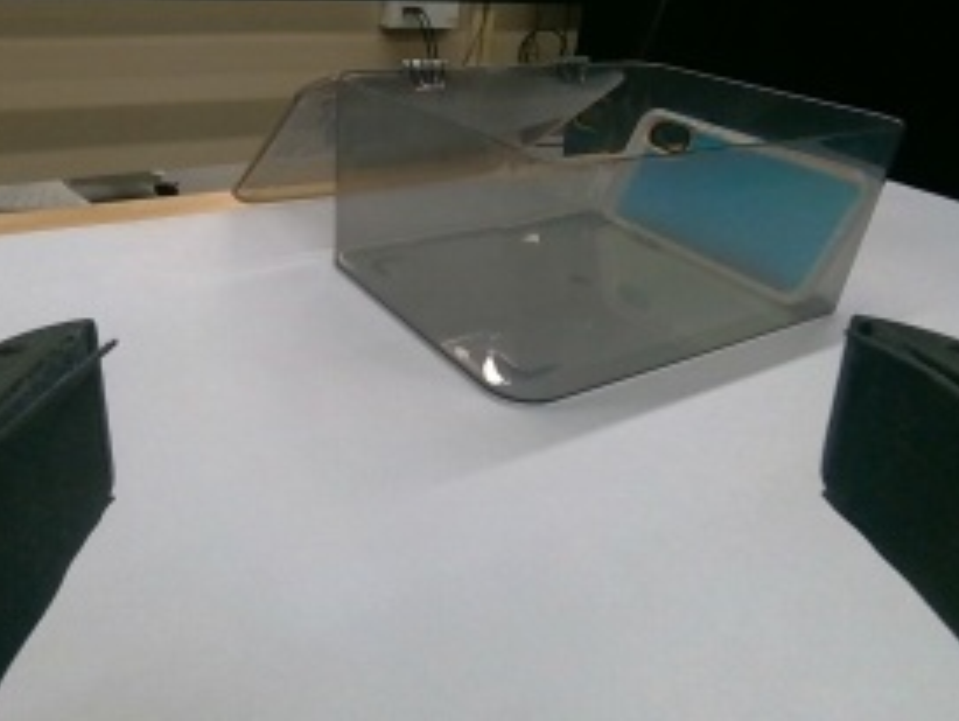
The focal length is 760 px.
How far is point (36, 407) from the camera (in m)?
0.076
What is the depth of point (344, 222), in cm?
37.5
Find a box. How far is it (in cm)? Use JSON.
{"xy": [600, 215], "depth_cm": 26.6}
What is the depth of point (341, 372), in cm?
31.2
